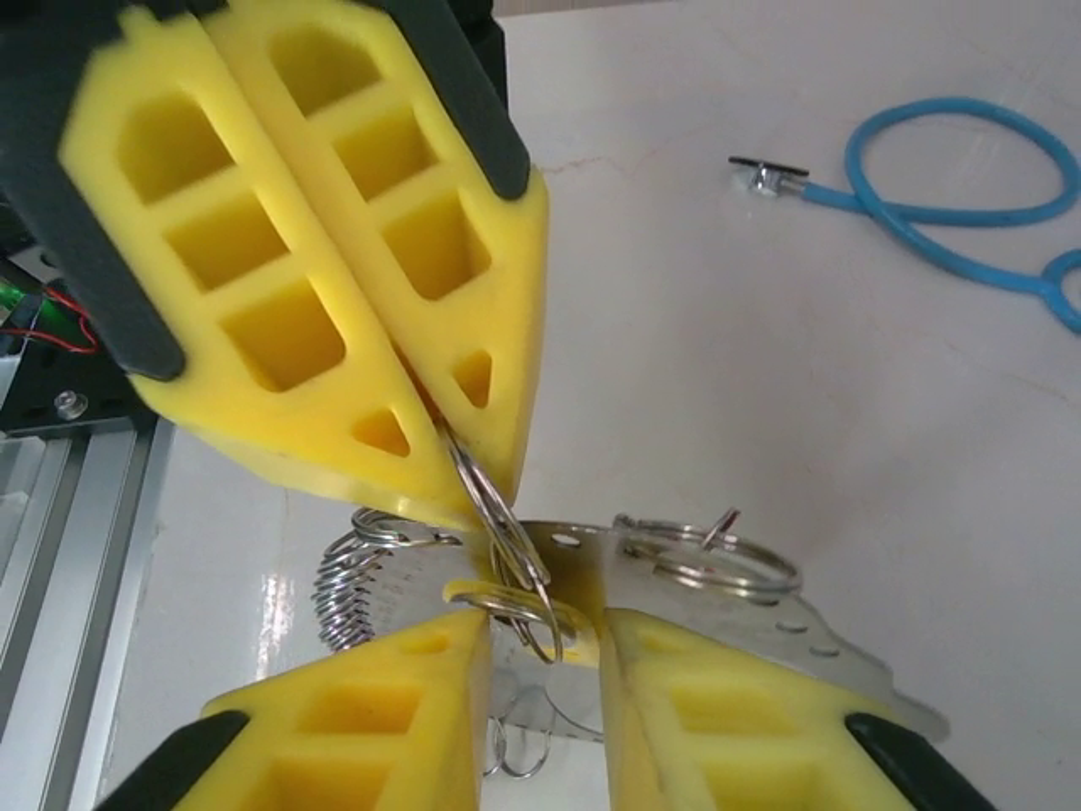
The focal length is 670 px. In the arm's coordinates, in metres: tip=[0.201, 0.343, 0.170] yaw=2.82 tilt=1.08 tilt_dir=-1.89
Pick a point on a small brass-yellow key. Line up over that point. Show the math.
Small brass-yellow key: at (507, 593)
Spot straight below the gripper: (547, 773)
Error right in the picture ≈ -0.006 m
Error up in the picture ≈ 0.005 m
Picture right, in the arm's axes = (cos(yaw), sin(yaw)) = (cos(2.82), sin(2.82)) = (-0.949, 0.316)
Picture up, in the arm's axes = (-sin(yaw), cos(yaw)) = (-0.316, -0.949)
Move = error right · picture right + error up · picture up = -0.006 · (-0.949, 0.316) + 0.005 · (-0.316, -0.949) = (0.004, -0.007) m
New position = tip + move = (0.201, 0.343) + (0.004, -0.007) = (0.205, 0.336) m
Distance to move = √(0.004² + (-0.007)²) = 0.008 m
Already lined up (within 0.02 m)? 0.008 < 0.02, so yes
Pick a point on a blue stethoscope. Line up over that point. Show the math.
Blue stethoscope: at (966, 217)
Spot straight below the gripper: (547, 773)
Error right in the picture ≈ 0.232 m
Error up in the picture ≈ 0.268 m
Picture right, in the arm's axes = (cos(yaw), sin(yaw)) = (cos(2.82), sin(2.82)) = (-0.949, 0.316)
Picture up, in the arm's axes = (-sin(yaw), cos(yaw)) = (-0.316, -0.949)
Move = error right · picture right + error up · picture up = 0.232 · (-0.949, 0.316) + 0.268 · (-0.316, -0.949) = (-0.305, -0.181) m
New position = tip + move = (0.201, 0.343) + (-0.305, -0.181) = (-0.104, 0.162) m
Distance to move = √((-0.305)² + (-0.181)²) = 0.355 m
Already lined up (within 0.02 m)? 0.355 ≥ 0.02, so no
